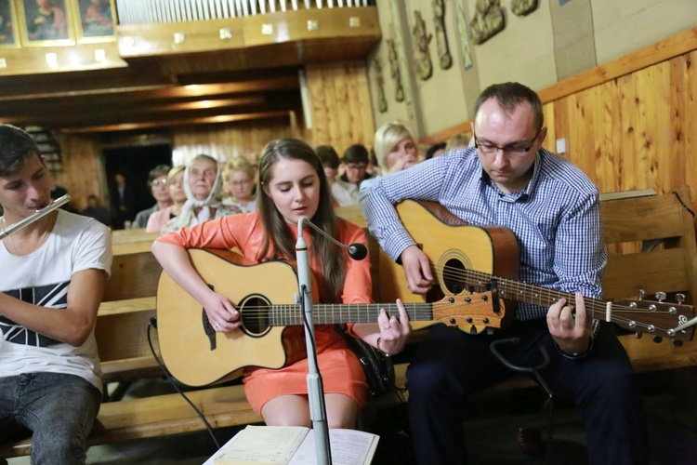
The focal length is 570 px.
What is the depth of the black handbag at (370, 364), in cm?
191.3
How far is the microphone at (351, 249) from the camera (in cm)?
117.3
